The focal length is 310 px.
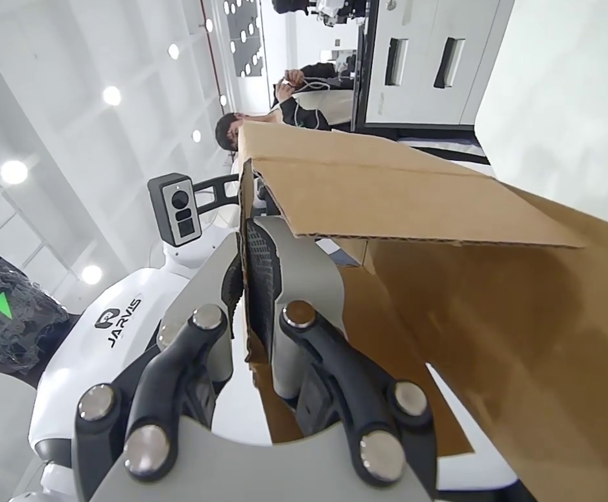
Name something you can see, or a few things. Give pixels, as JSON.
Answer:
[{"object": "carton", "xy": [519, 331]}]

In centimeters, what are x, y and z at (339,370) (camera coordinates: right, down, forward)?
(0.8, 2.8, 7.4)

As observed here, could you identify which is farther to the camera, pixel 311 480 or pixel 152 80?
pixel 152 80

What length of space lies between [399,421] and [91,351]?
39.8cm

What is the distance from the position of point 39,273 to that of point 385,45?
11.258 feet

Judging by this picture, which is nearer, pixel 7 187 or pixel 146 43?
pixel 7 187

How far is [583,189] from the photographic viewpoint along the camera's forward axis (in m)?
0.332

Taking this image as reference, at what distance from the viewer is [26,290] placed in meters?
0.410

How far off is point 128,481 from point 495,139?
63.5cm

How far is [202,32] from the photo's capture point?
5.452 meters

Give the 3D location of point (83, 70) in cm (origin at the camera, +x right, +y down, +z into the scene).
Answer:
(-249.1, -203.8, 312.0)

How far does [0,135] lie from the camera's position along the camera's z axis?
236.5 centimetres

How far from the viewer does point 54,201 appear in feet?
9.383

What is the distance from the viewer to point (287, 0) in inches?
70.28

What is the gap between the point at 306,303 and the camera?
86 mm

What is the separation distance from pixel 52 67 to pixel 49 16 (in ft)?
1.695

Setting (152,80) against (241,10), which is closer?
(152,80)

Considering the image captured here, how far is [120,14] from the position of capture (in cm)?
359.7
